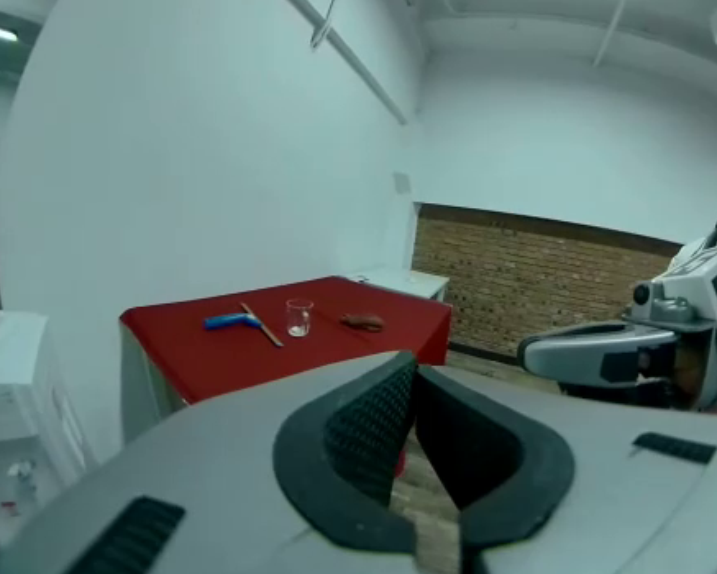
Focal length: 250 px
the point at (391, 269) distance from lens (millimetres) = 2060
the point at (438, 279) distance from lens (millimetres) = 1950
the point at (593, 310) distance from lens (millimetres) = 1607
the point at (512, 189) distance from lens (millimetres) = 1695
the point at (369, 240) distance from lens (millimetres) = 1944
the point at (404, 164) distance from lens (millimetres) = 2063
